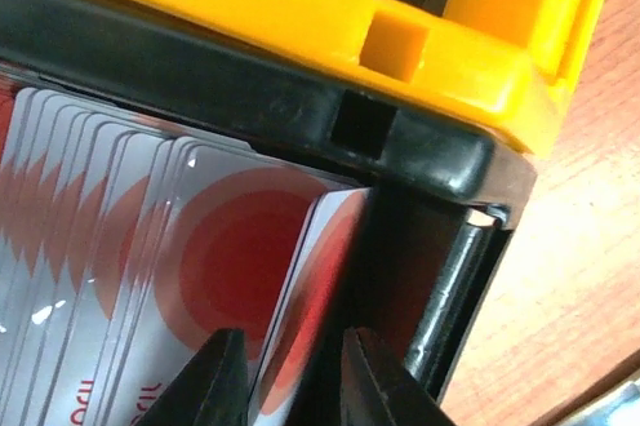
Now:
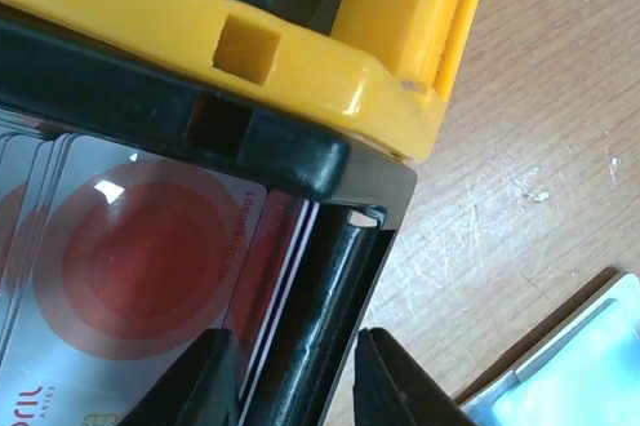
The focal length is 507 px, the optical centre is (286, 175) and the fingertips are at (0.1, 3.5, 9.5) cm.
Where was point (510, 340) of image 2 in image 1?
[629, 348]
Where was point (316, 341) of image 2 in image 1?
[430, 343]
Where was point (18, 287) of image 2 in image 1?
[139, 282]
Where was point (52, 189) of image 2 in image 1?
[172, 188]
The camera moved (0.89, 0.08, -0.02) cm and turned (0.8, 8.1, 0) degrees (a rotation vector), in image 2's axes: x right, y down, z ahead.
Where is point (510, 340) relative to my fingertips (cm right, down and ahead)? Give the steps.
Same point in image 1: (629, 348)
Lens distortion: small, but the point shifts too little to triangulate reliably
Depth ≈ 17.8 cm
Right of the camera = (x - centre x) * depth / focal length = (510 - 286) * 17.8 / 507 = 7.9 cm
Down from the camera = (y - centre y) * depth / focal length = (340 - 175) * 17.8 / 507 = 5.8 cm
Offset = (right, down, depth) - fingertips = (7.9, 5.8, 17.8) - (0.1, 3.5, 9.5) = (7.8, 2.3, 8.3) cm
Would the fingertips close on that exact spot? no
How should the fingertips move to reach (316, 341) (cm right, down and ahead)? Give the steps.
Same point in image 1: (430, 343)
Lens distortion: small
Corrected for the turn = (430, 343) rotated by (-0.8, -8.1, 0) degrees = (356, 346)
Disparity in x = 356 - 316 = 40 px
Pixels from centre = 356 - 286 = 70 px
Depth = (focal length * move right - pixels from centre * move ahead) / disparity = (507 * 0.89 - 70 * (-0.02)) / 40 = (451.23 - (-1.4)) / 40 = 452.63 / 40 = 11.3 cm
Right of the camera = (x - centre x) * depth / focal length = (316 - 286) * 11.3 / 507 = 0.7 cm
Down from the camera = (y - centre y) * depth / focal length = (341 - 175) * 11.3 / 507 = 3.7 cm
Offset = (right, down, depth) - fingertips = (0.7, 3.7, 11.3) - (0.1, 3.5, 9.5) = (0.6, 0.2, 1.8) cm
Would the fingertips close on that exact spot? no
